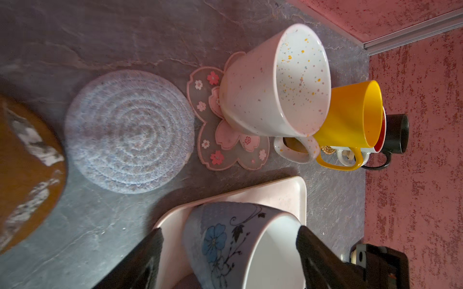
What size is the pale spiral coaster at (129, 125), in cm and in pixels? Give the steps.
Physical size: about 10.5 cm
Opposite edges: (129, 70), (129, 193)
Size in the image = 193 - 70 = 123 px
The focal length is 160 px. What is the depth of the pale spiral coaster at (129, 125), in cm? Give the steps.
Distance from the camera = focal length * physical size / size in the image = 160 * 10.5 / 123 = 13.7 cm
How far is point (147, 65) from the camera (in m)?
0.159
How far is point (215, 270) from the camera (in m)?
0.110
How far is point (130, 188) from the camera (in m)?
0.149
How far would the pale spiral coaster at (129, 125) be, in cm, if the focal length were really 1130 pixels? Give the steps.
Distance from the camera = focal length * physical size / size in the image = 1130 * 10.5 / 123 = 96.5 cm
